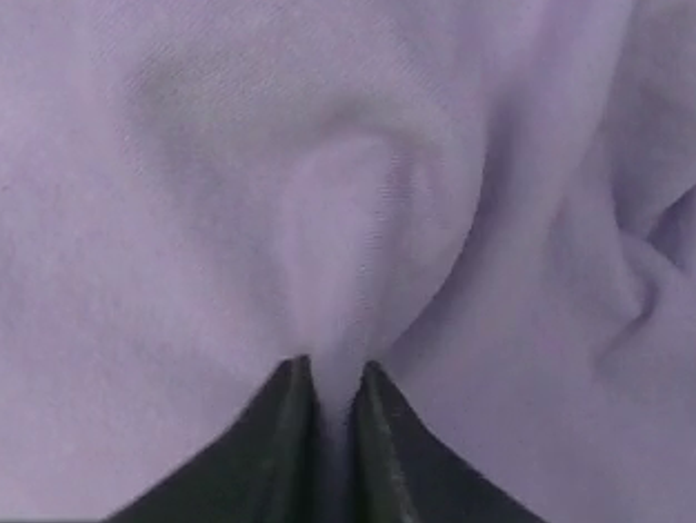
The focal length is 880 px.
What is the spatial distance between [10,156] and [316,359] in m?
0.061

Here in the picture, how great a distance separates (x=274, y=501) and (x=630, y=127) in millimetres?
98

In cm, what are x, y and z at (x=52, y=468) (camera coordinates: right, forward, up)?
(-5.4, 15.7, -3.8)

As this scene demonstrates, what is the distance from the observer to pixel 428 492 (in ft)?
0.290

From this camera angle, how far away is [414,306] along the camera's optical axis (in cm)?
13.2

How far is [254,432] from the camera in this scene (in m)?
0.108

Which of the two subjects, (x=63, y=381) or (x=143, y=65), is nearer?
(x=143, y=65)

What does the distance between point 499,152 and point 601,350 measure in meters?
0.042

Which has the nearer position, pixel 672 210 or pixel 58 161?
pixel 58 161

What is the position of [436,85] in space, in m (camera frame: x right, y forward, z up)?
(0.013, 0.127, 0.025)

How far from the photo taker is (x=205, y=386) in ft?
0.462

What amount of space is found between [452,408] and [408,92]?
5.1cm

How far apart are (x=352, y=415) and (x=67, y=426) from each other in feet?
0.188

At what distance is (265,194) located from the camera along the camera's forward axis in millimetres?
133

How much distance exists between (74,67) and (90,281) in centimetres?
3.5

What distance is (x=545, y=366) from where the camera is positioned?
14.8cm

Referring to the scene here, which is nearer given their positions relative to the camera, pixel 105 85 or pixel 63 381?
pixel 105 85

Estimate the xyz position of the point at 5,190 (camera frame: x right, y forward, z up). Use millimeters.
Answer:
(-57, 144, 12)

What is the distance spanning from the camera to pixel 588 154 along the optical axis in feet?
0.480

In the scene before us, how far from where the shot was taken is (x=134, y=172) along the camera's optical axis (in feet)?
0.436

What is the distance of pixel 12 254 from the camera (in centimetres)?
14.7
